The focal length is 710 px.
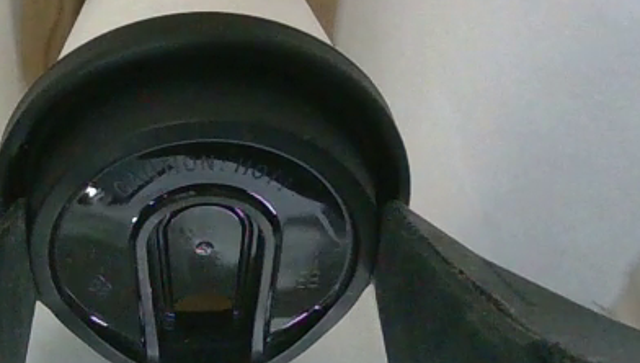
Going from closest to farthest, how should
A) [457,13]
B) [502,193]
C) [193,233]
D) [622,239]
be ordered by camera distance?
[193,233] < [457,13] < [502,193] < [622,239]

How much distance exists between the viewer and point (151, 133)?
4.68 inches

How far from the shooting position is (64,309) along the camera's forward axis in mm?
139

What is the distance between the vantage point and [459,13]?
0.30 m

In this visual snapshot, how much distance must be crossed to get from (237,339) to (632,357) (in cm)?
9.2

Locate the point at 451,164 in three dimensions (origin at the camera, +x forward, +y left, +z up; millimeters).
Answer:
(326, -56, 8)

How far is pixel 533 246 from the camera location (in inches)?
14.00

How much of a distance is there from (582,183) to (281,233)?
9.72 inches

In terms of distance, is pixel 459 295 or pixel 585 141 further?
pixel 585 141

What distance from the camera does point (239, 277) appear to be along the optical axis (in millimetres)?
142

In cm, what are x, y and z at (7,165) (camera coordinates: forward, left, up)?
(13.1, 6.1, 0.3)

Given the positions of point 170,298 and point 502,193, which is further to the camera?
point 502,193

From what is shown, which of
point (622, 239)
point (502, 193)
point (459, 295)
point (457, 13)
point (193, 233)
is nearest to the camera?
point (459, 295)

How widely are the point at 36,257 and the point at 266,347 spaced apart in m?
0.05

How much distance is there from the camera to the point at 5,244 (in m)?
0.12

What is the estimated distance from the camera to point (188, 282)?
0.463ft

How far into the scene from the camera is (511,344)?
83mm

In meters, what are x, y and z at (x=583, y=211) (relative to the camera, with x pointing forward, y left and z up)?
(0.356, -0.122, -0.013)

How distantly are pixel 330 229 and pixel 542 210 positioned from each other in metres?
0.23

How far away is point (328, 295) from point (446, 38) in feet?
0.60

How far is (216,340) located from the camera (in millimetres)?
150

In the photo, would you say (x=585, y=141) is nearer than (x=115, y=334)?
No
